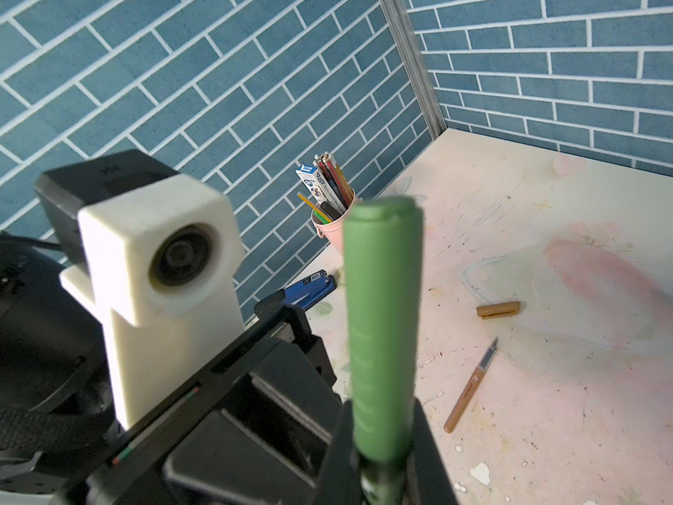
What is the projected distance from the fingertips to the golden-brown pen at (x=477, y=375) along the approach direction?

about 22.8 cm

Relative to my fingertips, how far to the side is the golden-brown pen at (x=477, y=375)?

right by 12.8 cm

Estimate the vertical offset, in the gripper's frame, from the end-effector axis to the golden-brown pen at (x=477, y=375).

down by 25.3 cm

